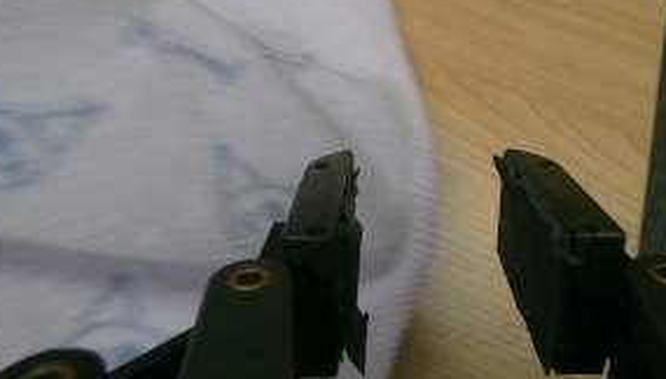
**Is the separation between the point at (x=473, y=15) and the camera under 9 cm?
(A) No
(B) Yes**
A

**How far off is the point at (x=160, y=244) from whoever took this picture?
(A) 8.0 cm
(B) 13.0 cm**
B

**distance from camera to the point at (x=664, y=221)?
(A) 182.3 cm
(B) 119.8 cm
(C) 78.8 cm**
C

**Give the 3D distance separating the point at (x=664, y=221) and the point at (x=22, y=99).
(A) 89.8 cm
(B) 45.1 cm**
A

